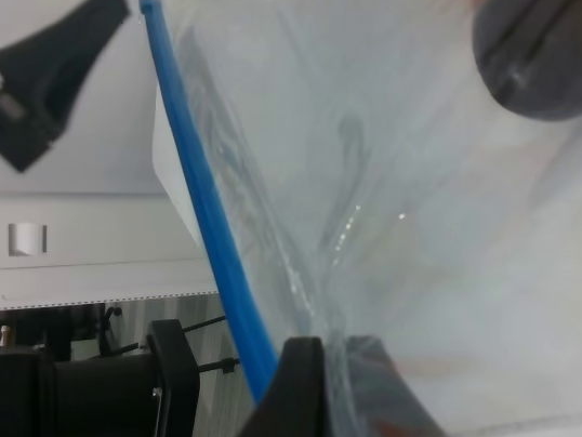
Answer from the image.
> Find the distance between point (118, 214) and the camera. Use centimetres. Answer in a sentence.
Point (118, 214) lies at roughly 148.5 centimetres from the camera.
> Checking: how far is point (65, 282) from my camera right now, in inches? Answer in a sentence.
Measured from the camera, point (65, 282) is 61.0 inches away.
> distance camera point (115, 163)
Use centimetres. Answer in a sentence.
Point (115, 163) is at a depth of 94.1 centimetres.
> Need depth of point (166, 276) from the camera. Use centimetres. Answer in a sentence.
Point (166, 276) lies at roughly 158.5 centimetres from the camera.
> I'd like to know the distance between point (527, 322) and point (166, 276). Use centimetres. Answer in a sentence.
The distance from point (527, 322) to point (166, 276) is 138.2 centimetres.
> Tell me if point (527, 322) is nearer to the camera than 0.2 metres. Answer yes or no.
No.
